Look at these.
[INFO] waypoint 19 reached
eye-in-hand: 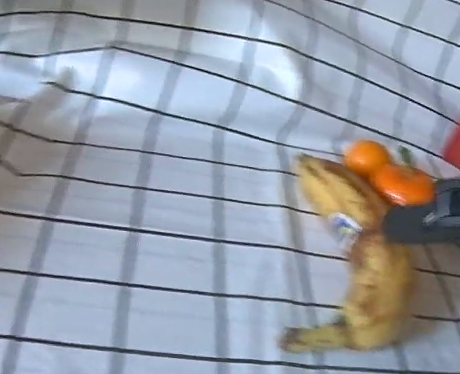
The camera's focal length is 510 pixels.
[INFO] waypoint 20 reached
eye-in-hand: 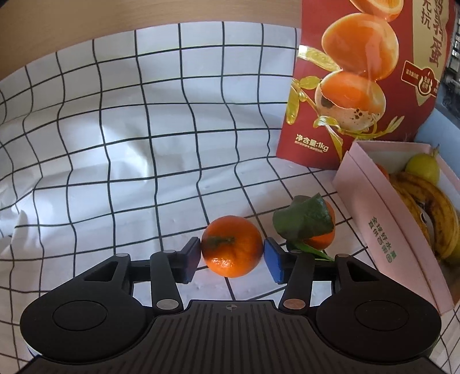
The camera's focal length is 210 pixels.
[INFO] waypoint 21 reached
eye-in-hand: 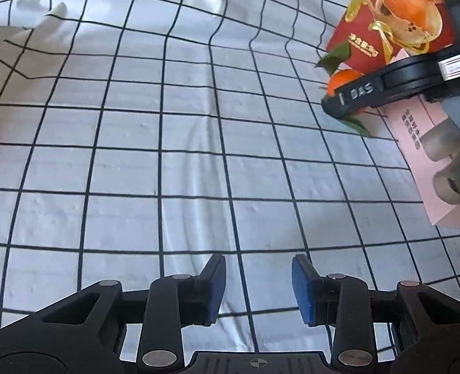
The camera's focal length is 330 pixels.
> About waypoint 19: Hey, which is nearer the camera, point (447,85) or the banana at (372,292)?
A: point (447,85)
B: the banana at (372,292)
B: the banana at (372,292)
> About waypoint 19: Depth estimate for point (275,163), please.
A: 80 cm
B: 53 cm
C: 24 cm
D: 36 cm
D: 36 cm
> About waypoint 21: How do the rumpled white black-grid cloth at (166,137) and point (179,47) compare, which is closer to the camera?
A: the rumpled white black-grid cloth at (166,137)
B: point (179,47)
A: the rumpled white black-grid cloth at (166,137)
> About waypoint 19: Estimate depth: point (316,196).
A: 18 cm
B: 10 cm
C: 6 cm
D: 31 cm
D: 31 cm
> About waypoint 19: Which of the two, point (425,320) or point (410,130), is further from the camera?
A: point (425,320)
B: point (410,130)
B: point (410,130)
